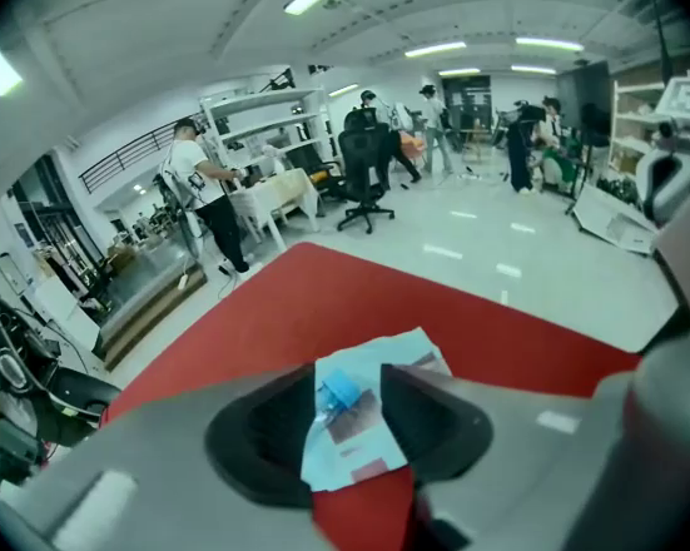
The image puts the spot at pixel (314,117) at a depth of 2.7m.
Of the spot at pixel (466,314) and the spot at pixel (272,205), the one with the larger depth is the spot at pixel (272,205).
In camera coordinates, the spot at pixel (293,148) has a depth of 2.4m.
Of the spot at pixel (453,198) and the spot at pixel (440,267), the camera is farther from the spot at pixel (453,198).
